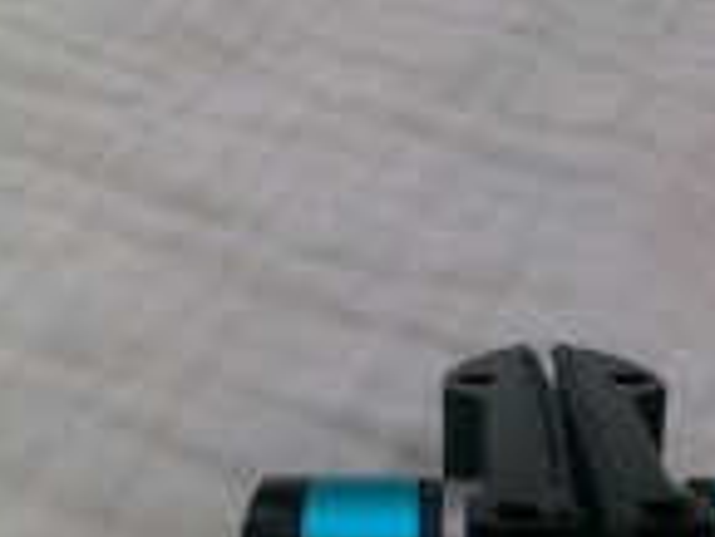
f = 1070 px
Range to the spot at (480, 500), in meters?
0.077 m
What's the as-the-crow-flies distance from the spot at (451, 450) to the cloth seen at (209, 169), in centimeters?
6.3 cm
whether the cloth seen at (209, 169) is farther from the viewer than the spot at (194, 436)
yes
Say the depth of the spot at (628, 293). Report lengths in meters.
0.132 m
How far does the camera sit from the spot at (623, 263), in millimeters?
135 mm
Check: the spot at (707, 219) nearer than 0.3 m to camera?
yes
